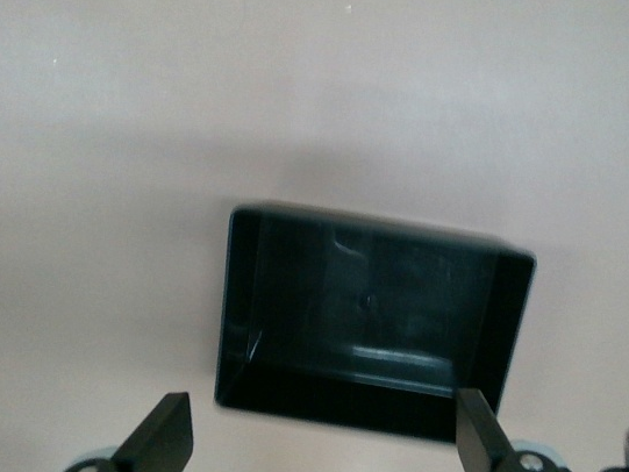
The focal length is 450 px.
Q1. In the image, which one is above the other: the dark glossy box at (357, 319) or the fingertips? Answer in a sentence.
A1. The dark glossy box at (357, 319) appears above the fingertips in the image.

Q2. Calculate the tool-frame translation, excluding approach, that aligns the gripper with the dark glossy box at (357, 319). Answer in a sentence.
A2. Move the gripper 1.9 centimetres to the right and 10.0 centimetres down.

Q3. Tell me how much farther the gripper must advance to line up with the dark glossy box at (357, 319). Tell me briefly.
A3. 41.1 centimetres ahead.

